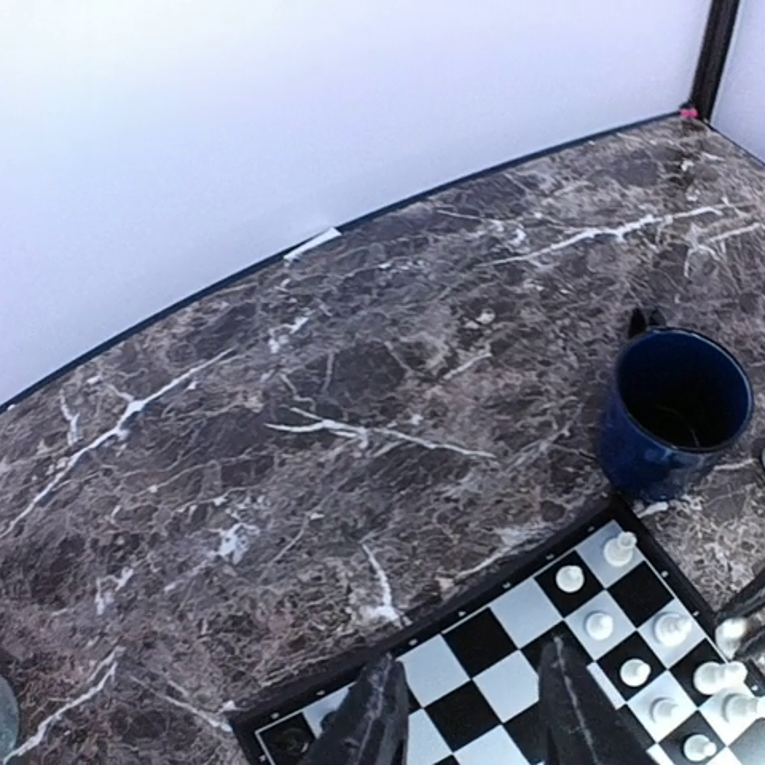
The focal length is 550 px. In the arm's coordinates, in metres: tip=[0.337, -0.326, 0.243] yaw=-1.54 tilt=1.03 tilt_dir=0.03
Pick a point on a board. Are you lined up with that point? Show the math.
Board: pixel (469, 660)
Going straight down, the gripper lands at: (475, 704)
Offset right in the picture ≈ -0.003 m
Offset up in the picture ≈ 0.027 m
Picture right, in the arm's axes = (cos(yaw), sin(yaw)) = (cos(-1.54), sin(-1.54)) = (0.031, -1.000)
Picture up, in the arm's axes = (-sin(yaw), cos(yaw)) = (1.000, 0.031)
Move = offset right × picture right + offset up × picture up = -0.003 × (0.031, -1.000) + 0.027 × (1.000, 0.031) = (0.027, 0.004) m
Target = tip + move = (0.337, -0.326) + (0.027, 0.004) = (0.364, -0.322) m
Length of the move = √(0.027² + 0.004²) = 0.027 m
Lined up (within 0.02 m)? 0.027 ≥ 0.02, so no
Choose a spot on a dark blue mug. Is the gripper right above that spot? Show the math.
Dark blue mug: pixel (678, 402)
Going straight down, the gripper lands at: (475, 704)
Offset right in the picture ≈ 0.149 m
Offset up in the picture ≈ 0.194 m
Picture right, in the arm's axes = (cos(yaw), sin(yaw)) = (cos(-1.54), sin(-1.54)) = (0.031, -1.000)
Picture up, in the arm's axes = (-sin(yaw), cos(yaw)) = (1.000, 0.031)
Move = offset right × picture right + offset up × picture up = 0.149 × (0.031, -1.000) + 0.194 × (1.000, 0.031) = (0.199, -0.143) m
Target = tip + move = (0.337, -0.326) + (0.199, -0.143) = (0.536, -0.469) m
Length of the move = √(0.199² + (-0.143)²) = 0.245 m
Lined up (within 0.02 m)? 0.245 ≥ 0.02, so no
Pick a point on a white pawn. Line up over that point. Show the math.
White pawn: pixel (619, 550)
Going straight down, the gripper lands at: (475, 704)
Offset right in the picture ≈ 0.089 m
Offset up in the picture ≈ 0.089 m
Picture right, in the arm's axes = (cos(yaw), sin(yaw)) = (cos(-1.54), sin(-1.54)) = (0.031, -1.000)
Picture up, in the arm's axes = (-sin(yaw), cos(yaw)) = (1.000, 0.031)
Move = offset right × picture right + offset up × picture up = 0.089 × (0.031, -1.000) + 0.089 × (1.000, 0.031) = (0.092, -0.086) m
Target = tip + move = (0.337, -0.326) + (0.092, -0.086) = (0.429, -0.412) m
Length of the move = √(0.092² + (-0.086)²) = 0.126 m
Lined up before the move (within 0.02 m)? 0.126 ≥ 0.02, so no
